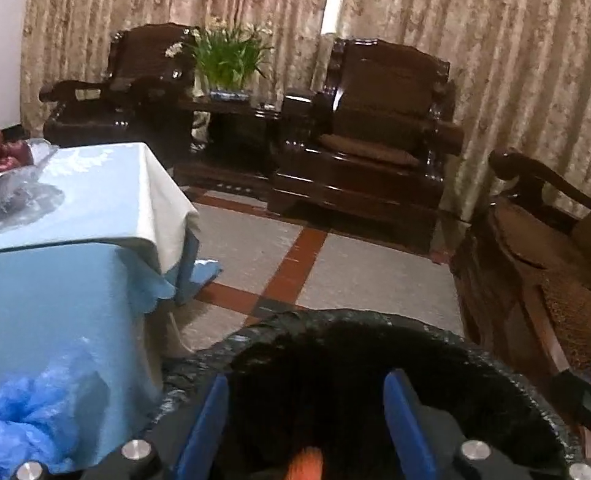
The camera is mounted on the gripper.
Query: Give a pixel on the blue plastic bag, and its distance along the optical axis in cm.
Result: (28,419), 17 cm
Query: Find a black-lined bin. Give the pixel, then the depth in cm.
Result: (468,386), 31 cm
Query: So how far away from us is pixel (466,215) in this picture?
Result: 237 cm
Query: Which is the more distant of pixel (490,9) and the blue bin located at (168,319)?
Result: not in frame
